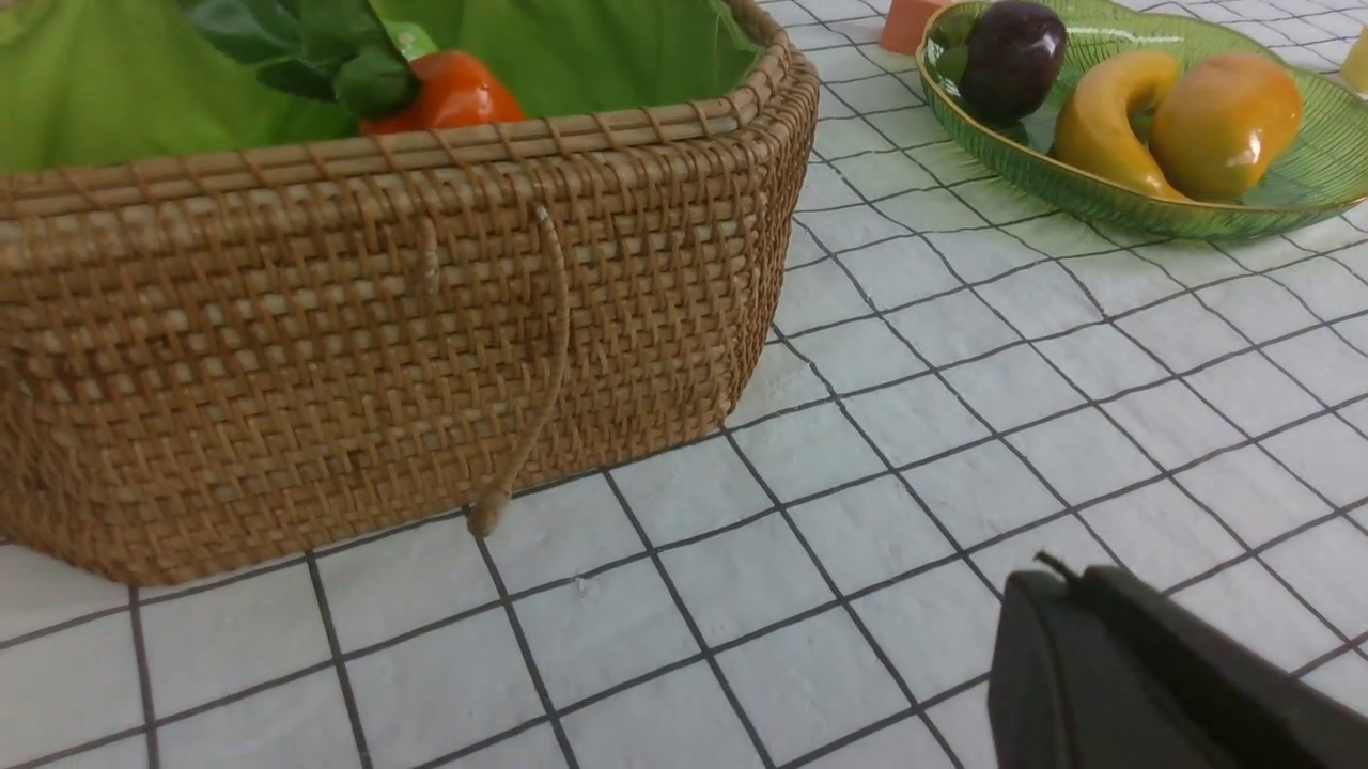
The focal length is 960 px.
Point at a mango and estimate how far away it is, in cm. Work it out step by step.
Pixel: (1227, 115)
Edges: (1178, 82), (1270, 164)
Apparent span = √((1270 − 1178)² + (164 − 82)²) = 123 px
True span ≈ 6.1 cm
Depth = focal length × true span / apparent span = 960 × 6.1 / 123 = 47.6 cm
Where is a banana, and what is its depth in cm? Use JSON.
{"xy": [1123, 89], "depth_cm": 51.0}
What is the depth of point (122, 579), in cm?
27.8
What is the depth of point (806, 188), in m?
0.50
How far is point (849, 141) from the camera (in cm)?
53.9
